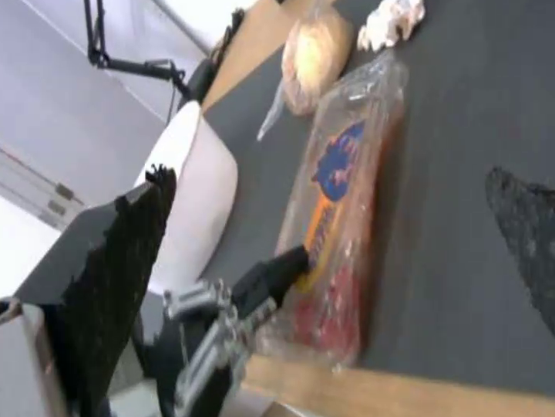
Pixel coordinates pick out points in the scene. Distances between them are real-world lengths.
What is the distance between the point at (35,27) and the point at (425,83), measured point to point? 50.7 inches
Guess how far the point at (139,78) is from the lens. 53.0 inches
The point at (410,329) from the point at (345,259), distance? 2.2 inches
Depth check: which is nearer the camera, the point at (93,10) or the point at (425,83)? The point at (425,83)
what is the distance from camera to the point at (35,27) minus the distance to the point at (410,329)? 37.1 inches
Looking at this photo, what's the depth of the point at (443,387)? 8.8 inches
